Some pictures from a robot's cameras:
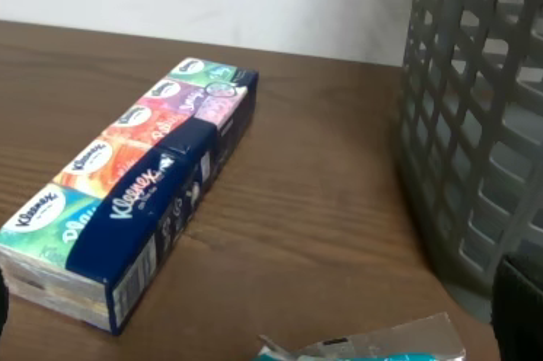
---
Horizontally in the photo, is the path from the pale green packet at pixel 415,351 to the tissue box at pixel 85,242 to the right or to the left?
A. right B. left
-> B
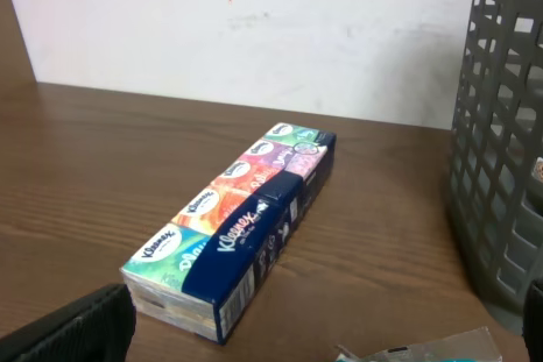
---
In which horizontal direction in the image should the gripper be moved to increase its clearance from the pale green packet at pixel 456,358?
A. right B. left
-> B
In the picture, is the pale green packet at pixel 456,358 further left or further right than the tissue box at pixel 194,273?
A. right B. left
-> A
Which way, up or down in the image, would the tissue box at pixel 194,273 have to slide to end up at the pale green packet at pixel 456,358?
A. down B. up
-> A
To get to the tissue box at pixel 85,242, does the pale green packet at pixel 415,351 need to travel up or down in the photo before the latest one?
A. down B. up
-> B
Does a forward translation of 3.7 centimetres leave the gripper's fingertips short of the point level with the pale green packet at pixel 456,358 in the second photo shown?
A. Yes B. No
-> A
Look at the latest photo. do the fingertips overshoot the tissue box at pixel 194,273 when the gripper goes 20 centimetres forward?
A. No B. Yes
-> B
